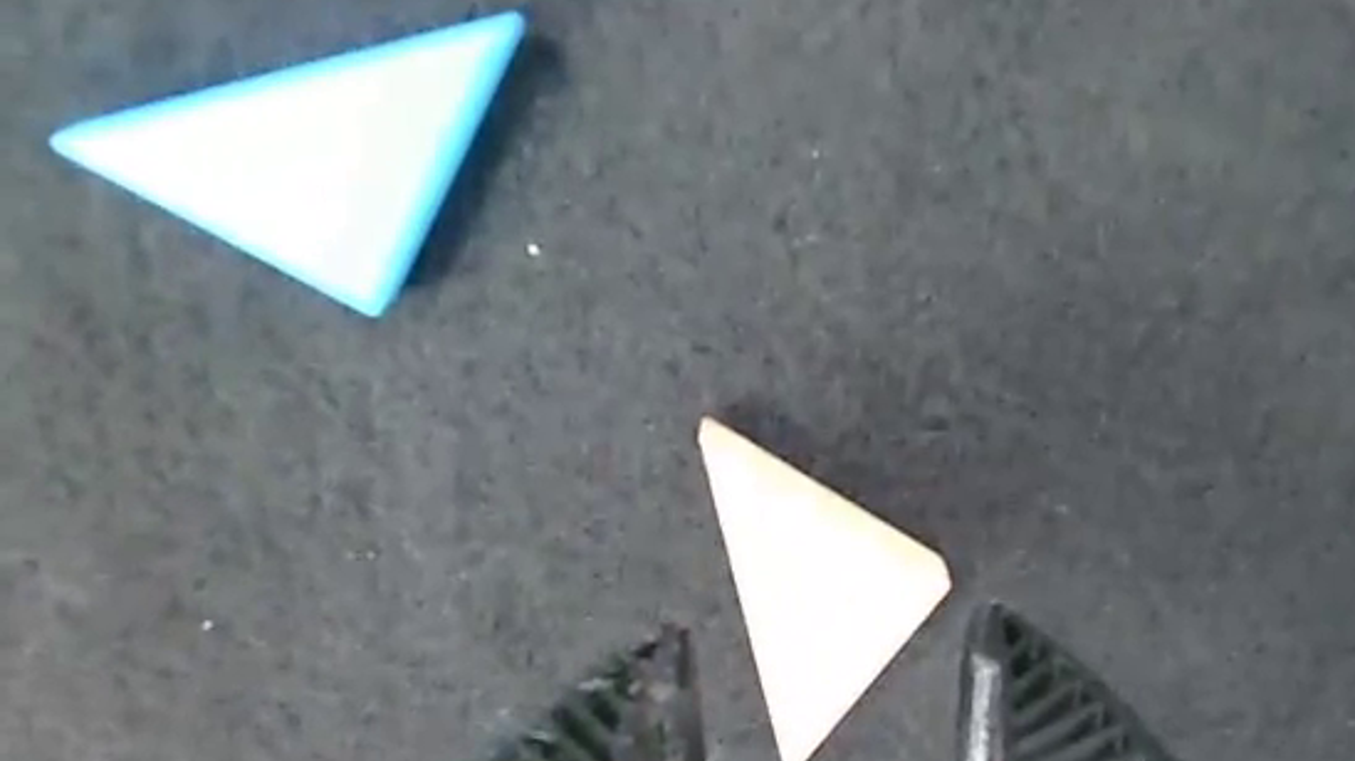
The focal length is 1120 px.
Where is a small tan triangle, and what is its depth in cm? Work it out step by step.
Pixel: (817, 589)
Edge pixels: (740, 599), (930, 550)
Size in pixels = √((930 − 740)² + (599 − 550)²) = 196 px
Actual size ≈ 2.4 cm
Depth = focal length × actual size / size in pixels = 1120 × 2.4 / 196 = 13.7 cm
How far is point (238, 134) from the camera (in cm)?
11.4
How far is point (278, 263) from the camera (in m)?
0.120
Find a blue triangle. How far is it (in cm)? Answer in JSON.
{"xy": [307, 151], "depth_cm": 11.5}
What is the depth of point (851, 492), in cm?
13.8
